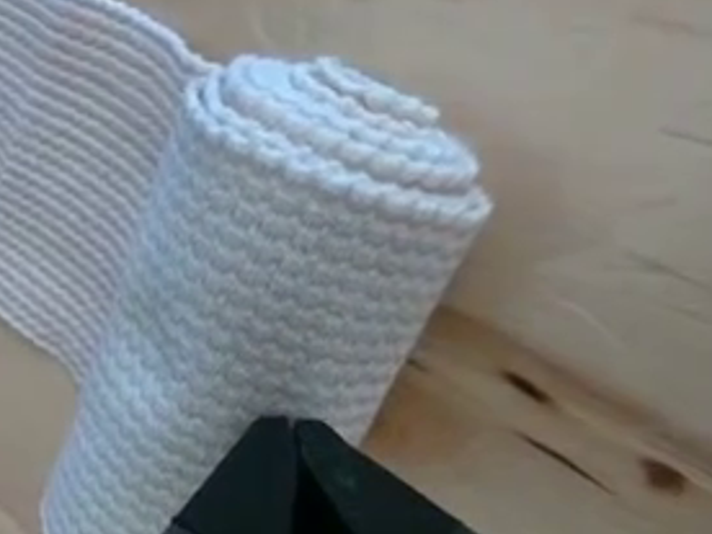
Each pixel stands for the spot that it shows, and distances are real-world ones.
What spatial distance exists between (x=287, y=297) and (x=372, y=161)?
21 millimetres

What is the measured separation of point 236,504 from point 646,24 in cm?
8.3

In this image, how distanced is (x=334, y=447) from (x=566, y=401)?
4.5 centimetres

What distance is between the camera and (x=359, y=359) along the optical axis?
11.8 cm

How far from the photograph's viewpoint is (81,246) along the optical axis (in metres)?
0.17

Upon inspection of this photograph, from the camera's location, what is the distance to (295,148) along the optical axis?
0.349ft

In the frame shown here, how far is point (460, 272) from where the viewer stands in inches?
5.22

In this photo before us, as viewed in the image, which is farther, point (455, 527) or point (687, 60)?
point (687, 60)

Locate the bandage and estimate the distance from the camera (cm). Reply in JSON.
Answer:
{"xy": [264, 282], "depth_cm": 10.9}

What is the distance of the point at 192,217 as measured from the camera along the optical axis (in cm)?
11.0

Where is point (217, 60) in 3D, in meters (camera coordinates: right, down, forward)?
(-0.025, -0.037, 0.151)

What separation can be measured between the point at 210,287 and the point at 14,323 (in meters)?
0.09

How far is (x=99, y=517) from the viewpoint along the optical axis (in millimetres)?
126

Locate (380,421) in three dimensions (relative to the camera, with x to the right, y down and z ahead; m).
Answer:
(0.004, 0.026, 0.141)

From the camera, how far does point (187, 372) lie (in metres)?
0.12

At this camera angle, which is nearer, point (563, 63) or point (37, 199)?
point (563, 63)

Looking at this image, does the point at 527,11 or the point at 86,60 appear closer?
the point at 527,11

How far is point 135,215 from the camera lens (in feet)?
0.52
